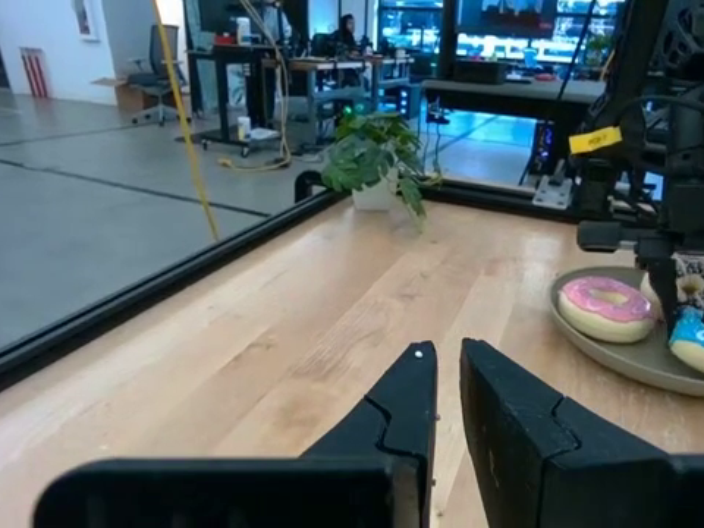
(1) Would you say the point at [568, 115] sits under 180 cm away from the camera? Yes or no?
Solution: Yes.
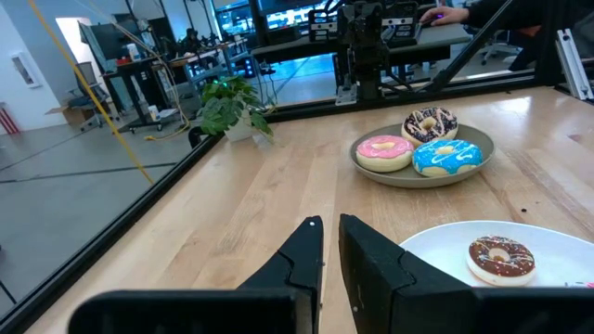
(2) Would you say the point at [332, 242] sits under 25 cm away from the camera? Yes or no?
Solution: No.
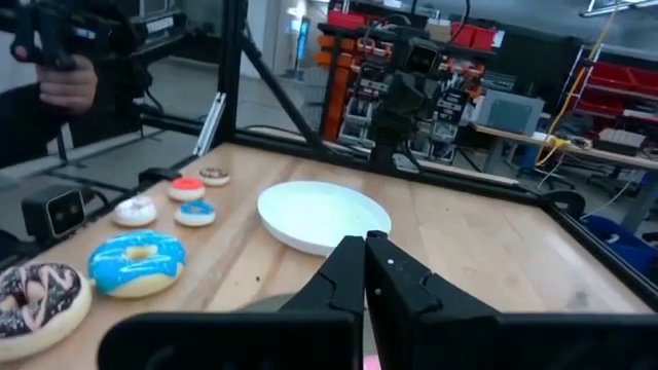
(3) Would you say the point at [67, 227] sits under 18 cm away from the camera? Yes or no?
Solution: No.
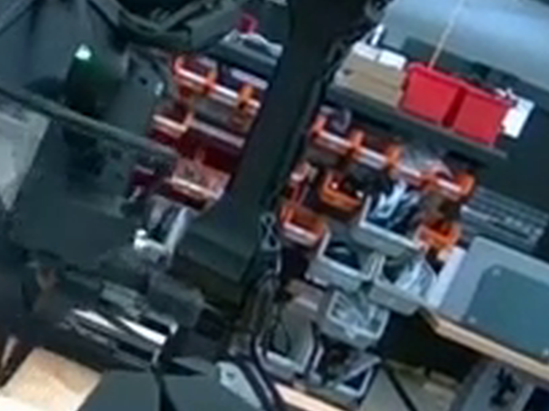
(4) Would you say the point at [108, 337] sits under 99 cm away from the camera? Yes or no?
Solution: Yes.
